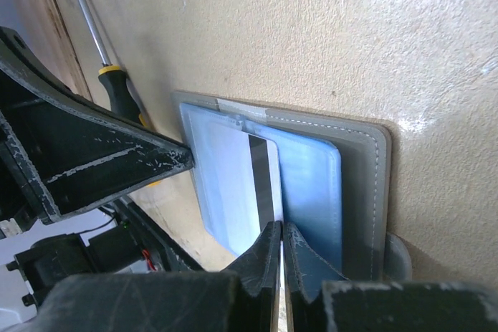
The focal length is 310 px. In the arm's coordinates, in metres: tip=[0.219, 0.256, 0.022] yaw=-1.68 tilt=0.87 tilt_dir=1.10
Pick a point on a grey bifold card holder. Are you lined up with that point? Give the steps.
Grey bifold card holder: pixel (360, 139)
Spot straight below the gripper: (303, 219)
Error right in the image ≈ 0.029 m
Error up in the image ≈ 0.055 m
Image right, in the arm's axes = (cos(yaw), sin(yaw)) = (cos(-1.68), sin(-1.68)) = (-0.109, -0.994)
Image up, in the arm's axes = (-sin(yaw), cos(yaw)) = (0.994, -0.109)
Move = error right × image right + error up × image up = 0.029 × (-0.109, -0.994) + 0.055 × (0.994, -0.109) = (0.052, -0.035) m
New position = tip + move = (0.219, 0.256) + (0.052, -0.035) = (0.271, 0.221) m
Length of the move = √(0.052² + (-0.035)²) = 0.063 m
Lined up (within 0.02 m)? 0.063 ≥ 0.02, so no
